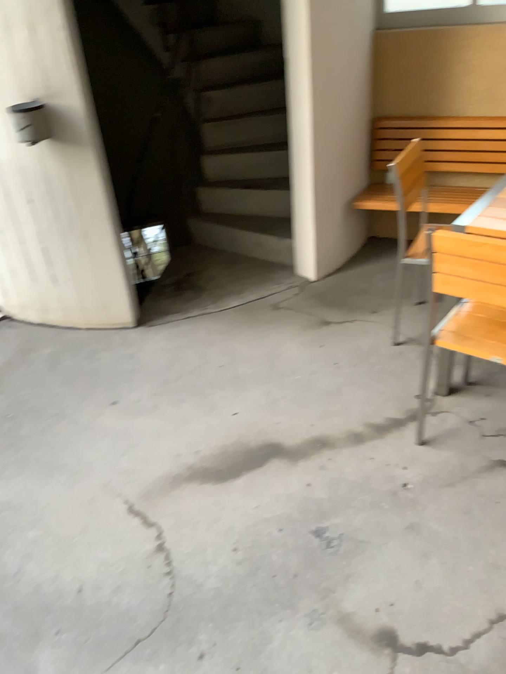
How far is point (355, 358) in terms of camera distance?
8.62 ft

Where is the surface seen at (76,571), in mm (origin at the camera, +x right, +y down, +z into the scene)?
(-538, 743, 1726)

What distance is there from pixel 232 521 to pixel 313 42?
91.2 inches

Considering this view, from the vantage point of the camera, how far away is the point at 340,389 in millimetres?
2432

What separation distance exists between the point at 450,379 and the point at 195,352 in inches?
47.0

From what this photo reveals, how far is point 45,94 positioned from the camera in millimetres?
2453

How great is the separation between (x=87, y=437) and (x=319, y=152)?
1945 millimetres

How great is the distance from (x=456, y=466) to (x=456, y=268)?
740mm

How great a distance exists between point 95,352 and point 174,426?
770 mm

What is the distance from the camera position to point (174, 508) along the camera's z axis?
1.91 metres

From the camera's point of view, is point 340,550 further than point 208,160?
No

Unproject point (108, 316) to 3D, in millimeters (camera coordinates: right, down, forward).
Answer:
(-765, -73, 2990)

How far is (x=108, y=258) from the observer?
2.83m

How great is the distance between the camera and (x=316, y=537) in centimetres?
176

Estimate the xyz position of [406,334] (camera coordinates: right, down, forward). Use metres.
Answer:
(0.76, 0.02, 2.77)

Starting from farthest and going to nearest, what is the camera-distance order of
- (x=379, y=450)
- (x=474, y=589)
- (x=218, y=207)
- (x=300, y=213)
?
(x=218, y=207) > (x=300, y=213) > (x=379, y=450) > (x=474, y=589)

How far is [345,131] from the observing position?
327 centimetres

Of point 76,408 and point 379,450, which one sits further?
point 76,408

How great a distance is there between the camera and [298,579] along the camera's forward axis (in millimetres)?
1639

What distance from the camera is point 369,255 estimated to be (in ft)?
12.1

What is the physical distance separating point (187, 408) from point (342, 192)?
1.74 m

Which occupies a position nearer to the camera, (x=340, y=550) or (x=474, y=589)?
(x=474, y=589)

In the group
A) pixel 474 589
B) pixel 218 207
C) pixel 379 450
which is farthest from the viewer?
pixel 218 207
